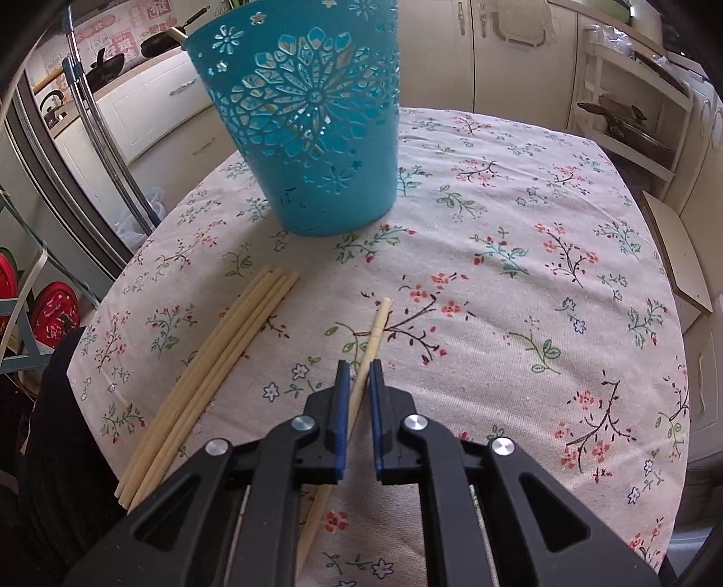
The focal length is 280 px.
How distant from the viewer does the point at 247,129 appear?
4.75 inches

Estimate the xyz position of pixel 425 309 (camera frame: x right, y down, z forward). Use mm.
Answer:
(34, 4, 146)

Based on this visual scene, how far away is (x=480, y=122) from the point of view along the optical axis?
0.27m

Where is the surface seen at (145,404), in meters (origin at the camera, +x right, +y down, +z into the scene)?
(-0.140, 0.066, 0.132)

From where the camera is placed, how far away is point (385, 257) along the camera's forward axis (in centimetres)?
17.1

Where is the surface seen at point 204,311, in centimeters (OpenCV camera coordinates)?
(-10.7, 0.6, 16.9)

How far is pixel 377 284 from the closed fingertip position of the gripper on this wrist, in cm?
5.7

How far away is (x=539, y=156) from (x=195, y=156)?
4.376 ft

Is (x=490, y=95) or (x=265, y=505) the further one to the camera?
(x=490, y=95)

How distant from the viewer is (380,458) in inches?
2.75

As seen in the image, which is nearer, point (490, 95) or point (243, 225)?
point (243, 225)

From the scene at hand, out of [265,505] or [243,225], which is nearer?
[265,505]

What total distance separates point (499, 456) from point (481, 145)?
0.29 m

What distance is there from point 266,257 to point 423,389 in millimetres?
138

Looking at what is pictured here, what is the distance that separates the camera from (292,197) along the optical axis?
0.16 metres

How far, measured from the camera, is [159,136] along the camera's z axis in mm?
756

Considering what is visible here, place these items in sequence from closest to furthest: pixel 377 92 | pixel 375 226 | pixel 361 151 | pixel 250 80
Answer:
pixel 250 80 → pixel 377 92 → pixel 361 151 → pixel 375 226

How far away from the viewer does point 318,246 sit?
0.19 m

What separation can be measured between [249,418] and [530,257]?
189mm

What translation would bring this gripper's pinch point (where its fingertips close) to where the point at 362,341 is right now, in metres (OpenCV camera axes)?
(0.000, -0.017, 0.012)

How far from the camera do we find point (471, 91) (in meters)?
0.74

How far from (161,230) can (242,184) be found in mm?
108

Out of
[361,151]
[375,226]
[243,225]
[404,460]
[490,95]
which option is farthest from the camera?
[490,95]

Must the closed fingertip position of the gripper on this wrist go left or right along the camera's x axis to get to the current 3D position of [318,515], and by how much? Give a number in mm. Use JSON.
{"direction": "left", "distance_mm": 19}

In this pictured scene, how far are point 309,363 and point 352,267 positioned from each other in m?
0.07

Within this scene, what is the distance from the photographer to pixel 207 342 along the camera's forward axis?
15.3cm

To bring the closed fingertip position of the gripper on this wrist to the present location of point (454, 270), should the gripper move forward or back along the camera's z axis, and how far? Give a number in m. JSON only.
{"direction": "forward", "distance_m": 0.028}
